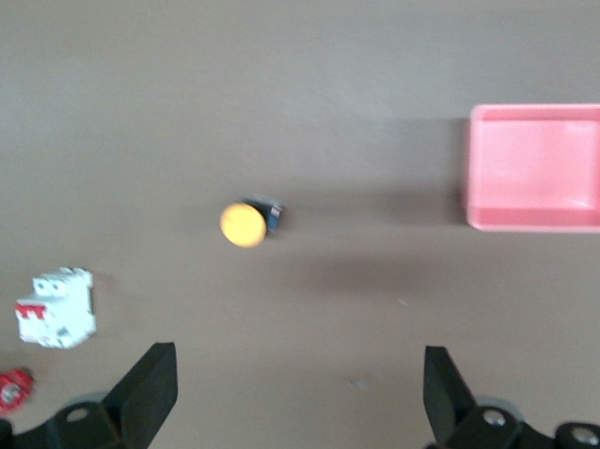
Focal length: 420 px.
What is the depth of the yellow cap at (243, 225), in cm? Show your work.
Physical span ≈ 3.9 cm
Opposite edges: (243, 203), (243, 246)
Apparent span = 246 - 203 = 43 px
Depth = focal length × physical span / apparent span = 420 × 3.9 / 43 = 38.1 cm
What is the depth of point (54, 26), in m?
0.458
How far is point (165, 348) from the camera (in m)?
0.144
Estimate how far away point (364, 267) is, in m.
0.462
